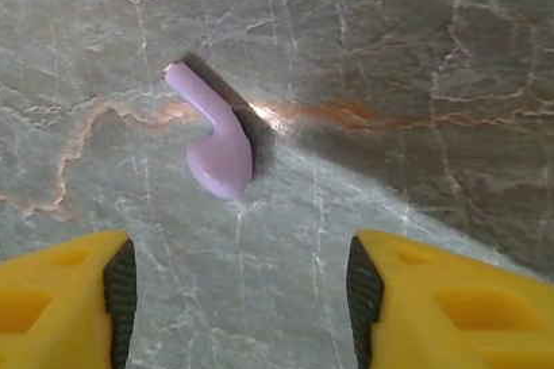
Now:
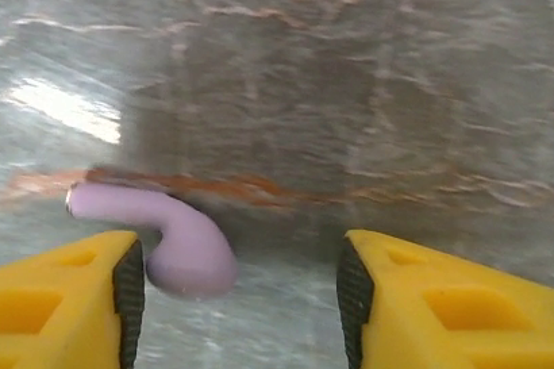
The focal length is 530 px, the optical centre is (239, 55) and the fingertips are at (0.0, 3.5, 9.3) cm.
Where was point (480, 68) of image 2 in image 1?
out of view
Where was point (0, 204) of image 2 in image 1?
[154, 128]
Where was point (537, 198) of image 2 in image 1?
out of view
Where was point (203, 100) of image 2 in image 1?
[303, 35]
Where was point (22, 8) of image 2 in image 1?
out of view
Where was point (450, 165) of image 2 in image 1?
[531, 89]
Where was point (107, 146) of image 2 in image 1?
[230, 77]
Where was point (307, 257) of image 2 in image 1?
[397, 179]
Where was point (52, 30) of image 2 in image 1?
out of view
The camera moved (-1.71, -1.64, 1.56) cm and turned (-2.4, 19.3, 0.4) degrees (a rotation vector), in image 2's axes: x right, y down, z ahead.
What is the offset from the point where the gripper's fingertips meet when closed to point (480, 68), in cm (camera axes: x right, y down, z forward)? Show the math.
Match in image 1: out of view, so can't triangulate
Depth by eye ≈ 8.1 cm
Right of the camera = (x - centre x) * depth / focal length = (480 - 239) * 8.1 / 530 = 3.7 cm
Down from the camera = (y - centre y) * depth / focal length = (68 - 55) * 8.1 / 530 = 0.2 cm
Offset = (right, down, depth) - fingertips = (3.7, 0.2, 8.1) - (0.0, 3.5, 9.3) = (3.7, -3.3, -1.2) cm
Between the fingers? no
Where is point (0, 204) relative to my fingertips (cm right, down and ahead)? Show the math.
Match in image 1: (154, 128)
Lens distortion: small
Corrected for the turn = (154, 128) rotated by (2.4, -19.3, -0.4) degrees = (-46, 114)
Shift in y = 114 - 204 = -90 px
Pixels from centre = 114 - 55 = 59 px
Depth = (focal length * move down - pixels from centre * move ahead) / shift = (530 * (-1.64) - 59 * 1.56) / (-90) = (-869.2 - 92.04) / (-90) = -961.24 / (-90) = 10.7 cm
Right of the camera = (x - centre x) * depth / focal length = (0 - 239) * 10.7 / 530 = -4.8 cm
Down from the camera = (y - centre y) * depth / focal length = (204 - 55) * 10.7 / 530 = 3.0 cm
Offset = (right, down, depth) - fingertips = (-4.8, 3.0, 10.7) - (0.0, 3.5, 9.3) = (-4.8, -0.5, 1.4) cm
Between the fingers? maybe
